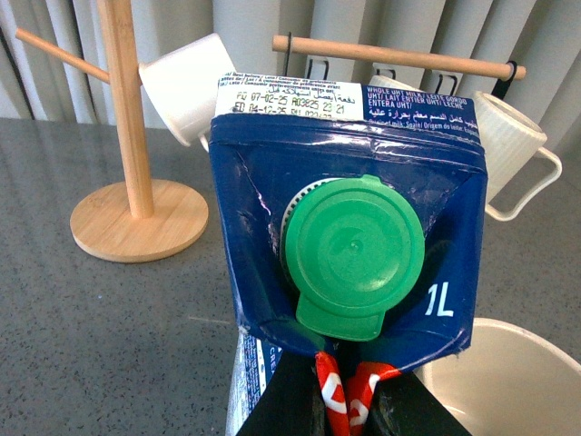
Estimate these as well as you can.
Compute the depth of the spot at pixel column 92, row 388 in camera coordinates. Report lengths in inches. ~9 in
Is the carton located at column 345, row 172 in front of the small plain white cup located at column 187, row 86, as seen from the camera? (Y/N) Y
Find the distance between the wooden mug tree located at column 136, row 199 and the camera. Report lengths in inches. ~13 in
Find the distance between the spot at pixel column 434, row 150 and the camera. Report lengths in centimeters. ~9 cm
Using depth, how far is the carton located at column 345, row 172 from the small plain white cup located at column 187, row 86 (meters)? ~0.23 m
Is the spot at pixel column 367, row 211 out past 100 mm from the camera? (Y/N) N
